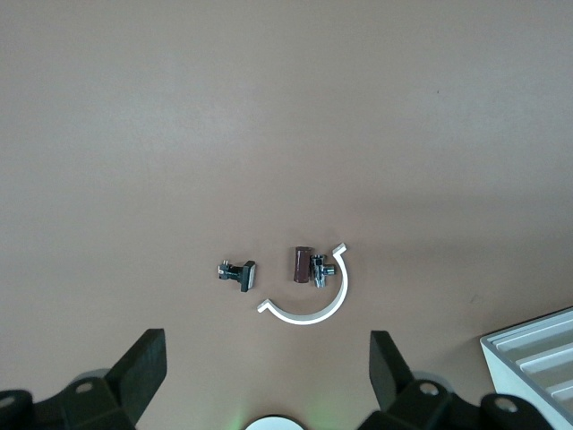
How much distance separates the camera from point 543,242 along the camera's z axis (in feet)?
2.059

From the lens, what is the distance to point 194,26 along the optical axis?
0.568m

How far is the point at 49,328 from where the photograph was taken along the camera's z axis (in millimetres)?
671

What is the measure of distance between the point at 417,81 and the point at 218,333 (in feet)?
1.906

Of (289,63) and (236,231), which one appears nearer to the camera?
(289,63)

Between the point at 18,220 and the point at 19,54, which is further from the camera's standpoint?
the point at 18,220

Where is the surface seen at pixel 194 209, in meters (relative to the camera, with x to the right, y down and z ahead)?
(-0.170, -0.017, 0.624)

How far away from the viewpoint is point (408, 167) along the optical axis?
606 millimetres

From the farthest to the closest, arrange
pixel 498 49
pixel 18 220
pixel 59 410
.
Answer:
1. pixel 18 220
2. pixel 498 49
3. pixel 59 410

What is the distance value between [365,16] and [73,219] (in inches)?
24.39

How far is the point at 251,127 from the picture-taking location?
0.597 metres

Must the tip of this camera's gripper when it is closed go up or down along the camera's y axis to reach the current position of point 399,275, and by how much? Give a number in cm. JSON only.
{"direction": "down", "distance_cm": 4.3}

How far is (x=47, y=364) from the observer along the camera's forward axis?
684 mm

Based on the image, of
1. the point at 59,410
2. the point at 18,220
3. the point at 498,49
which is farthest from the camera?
the point at 18,220

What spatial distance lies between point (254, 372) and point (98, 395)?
0.631m

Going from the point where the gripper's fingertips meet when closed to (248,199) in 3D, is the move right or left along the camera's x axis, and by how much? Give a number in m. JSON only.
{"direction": "left", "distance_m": 0.063}

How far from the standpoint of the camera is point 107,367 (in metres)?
0.685

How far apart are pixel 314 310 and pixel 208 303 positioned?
0.202 meters

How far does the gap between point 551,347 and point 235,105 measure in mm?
717

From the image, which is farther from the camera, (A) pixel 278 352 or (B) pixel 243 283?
(A) pixel 278 352

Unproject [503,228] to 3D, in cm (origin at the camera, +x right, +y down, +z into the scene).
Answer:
(38.8, 1.8, 62.4)

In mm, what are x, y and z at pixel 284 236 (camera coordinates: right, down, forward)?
(-9, 33, 631)

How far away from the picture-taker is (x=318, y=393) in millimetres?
689

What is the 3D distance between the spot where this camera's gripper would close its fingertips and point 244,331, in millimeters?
530

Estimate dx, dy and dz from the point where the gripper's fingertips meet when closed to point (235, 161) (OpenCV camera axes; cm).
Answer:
(-8.5, -16.2, 44.4)

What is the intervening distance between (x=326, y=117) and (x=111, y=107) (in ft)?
1.214

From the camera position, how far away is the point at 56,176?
2.022 feet
